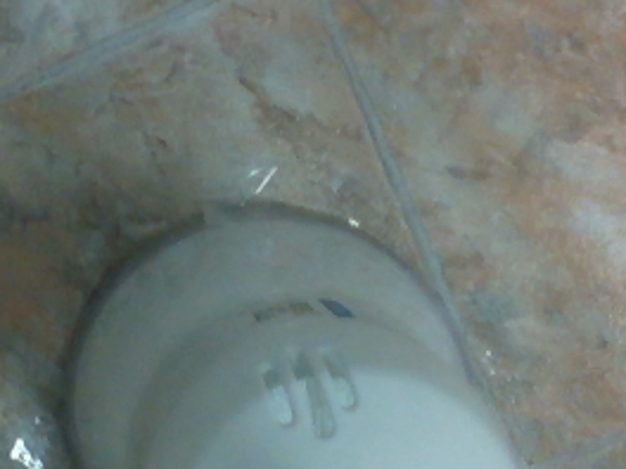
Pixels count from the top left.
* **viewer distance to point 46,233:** 49.5 centimeters
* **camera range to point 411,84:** 50.8 centimeters
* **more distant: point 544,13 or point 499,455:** point 544,13
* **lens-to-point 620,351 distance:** 52.6 centimeters
